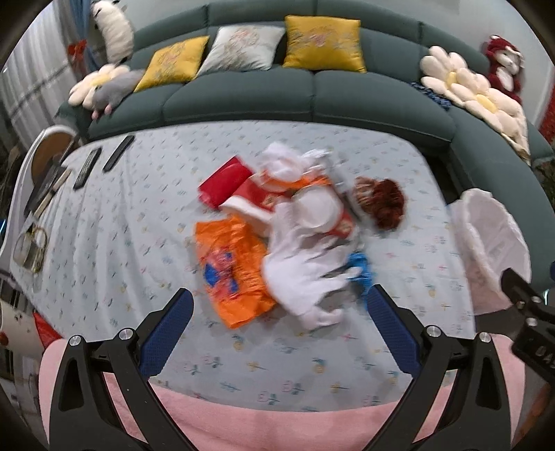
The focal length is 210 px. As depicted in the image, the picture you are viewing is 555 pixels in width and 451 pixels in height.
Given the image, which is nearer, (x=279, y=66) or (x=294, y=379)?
(x=294, y=379)

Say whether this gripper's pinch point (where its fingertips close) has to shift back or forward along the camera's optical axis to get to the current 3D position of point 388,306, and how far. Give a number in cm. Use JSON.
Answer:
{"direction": "back", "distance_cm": 4.3}

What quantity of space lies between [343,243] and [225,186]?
0.195 metres

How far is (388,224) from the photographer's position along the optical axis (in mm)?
288

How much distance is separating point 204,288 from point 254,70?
3.417 feet

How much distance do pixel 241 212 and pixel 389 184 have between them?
0.232 meters

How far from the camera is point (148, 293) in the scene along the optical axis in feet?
0.820

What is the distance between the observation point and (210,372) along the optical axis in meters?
0.196

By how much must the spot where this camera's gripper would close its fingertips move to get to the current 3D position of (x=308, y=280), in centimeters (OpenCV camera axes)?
(3.3, 2.6, 9.6)

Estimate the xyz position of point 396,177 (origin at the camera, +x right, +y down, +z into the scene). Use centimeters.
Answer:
(23.1, -9.3, 36.4)

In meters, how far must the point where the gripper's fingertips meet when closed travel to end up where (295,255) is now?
0.117

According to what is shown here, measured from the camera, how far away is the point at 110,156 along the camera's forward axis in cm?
44.6

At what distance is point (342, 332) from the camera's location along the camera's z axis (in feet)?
0.727

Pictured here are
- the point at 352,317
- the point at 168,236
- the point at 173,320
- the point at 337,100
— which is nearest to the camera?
the point at 173,320

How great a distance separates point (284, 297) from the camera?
8.49 inches

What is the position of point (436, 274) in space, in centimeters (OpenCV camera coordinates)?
(23.9, 7.5, 25.1)

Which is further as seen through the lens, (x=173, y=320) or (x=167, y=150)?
(x=167, y=150)

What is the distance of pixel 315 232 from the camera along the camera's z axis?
0.814 ft

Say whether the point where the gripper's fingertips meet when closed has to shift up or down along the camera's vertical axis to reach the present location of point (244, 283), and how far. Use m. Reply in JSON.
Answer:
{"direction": "down", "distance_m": 0.033}

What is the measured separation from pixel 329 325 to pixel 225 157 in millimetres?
354

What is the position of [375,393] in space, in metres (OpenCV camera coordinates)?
(0.114, 0.197, 0.172)

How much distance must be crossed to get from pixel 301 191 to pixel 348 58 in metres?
1.060

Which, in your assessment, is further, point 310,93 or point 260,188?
point 310,93

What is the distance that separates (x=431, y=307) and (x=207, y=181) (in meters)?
0.381

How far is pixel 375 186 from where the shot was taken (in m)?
0.322

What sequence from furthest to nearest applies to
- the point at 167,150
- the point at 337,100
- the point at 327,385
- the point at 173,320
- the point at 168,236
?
the point at 337,100, the point at 167,150, the point at 168,236, the point at 327,385, the point at 173,320

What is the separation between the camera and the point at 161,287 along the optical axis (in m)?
0.257
